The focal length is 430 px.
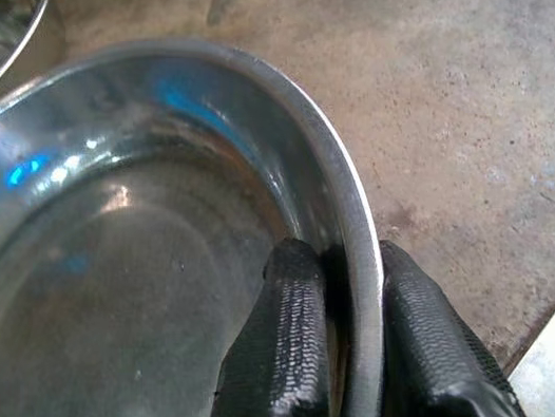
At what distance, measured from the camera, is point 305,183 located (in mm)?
107

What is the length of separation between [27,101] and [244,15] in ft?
0.343

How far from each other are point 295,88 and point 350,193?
0.038 meters

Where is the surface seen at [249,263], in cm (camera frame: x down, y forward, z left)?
(1.6, 12.7, 0.8)

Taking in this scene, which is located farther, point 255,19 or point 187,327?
point 255,19

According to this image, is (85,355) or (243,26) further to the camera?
(243,26)

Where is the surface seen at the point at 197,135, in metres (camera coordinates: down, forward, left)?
(-0.025, 0.148, 0.027)

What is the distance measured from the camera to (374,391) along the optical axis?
65 mm

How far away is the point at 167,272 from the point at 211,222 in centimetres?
2.1

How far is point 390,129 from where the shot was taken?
0.152 metres

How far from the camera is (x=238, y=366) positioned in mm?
61

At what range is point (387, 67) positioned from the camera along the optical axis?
16.7 centimetres

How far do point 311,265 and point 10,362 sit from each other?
0.384 ft

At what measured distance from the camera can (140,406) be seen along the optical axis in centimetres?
11.8

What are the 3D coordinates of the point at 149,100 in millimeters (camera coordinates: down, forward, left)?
(-37, 150, 44)

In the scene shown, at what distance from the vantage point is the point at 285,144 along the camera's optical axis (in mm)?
113

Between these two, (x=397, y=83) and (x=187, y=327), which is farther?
(x=397, y=83)

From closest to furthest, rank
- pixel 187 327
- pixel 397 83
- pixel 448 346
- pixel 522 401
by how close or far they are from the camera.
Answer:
pixel 448 346 < pixel 522 401 < pixel 187 327 < pixel 397 83

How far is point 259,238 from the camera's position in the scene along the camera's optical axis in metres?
0.129

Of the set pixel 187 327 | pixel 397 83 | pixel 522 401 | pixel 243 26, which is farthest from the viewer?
pixel 243 26

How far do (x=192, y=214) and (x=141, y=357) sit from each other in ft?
0.154

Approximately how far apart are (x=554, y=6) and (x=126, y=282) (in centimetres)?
18.7

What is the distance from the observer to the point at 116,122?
0.158 meters
